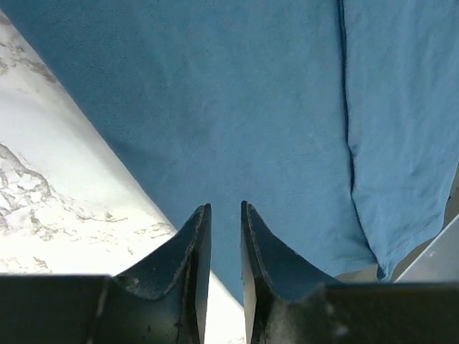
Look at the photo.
Q1. How far must the end effector move forward until its tips are level with the cloth at (250, 81)?
A1. 5.7 centimetres

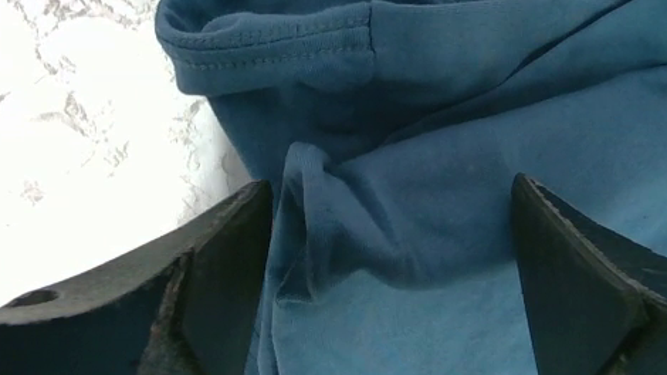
Q2. How far must the end effector move forward until its tips are level with the sleeve hem?
A2. 3.3 centimetres

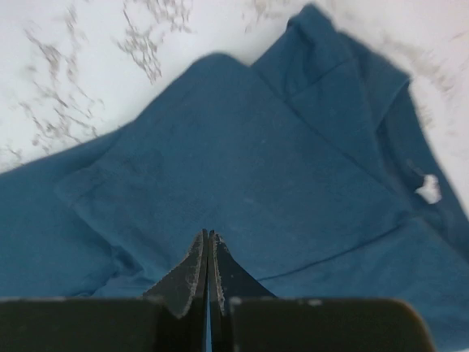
Q3. How far must the end effector move forward until its tips are level with the small white label at (428, 189)?
A3. 7.2 centimetres

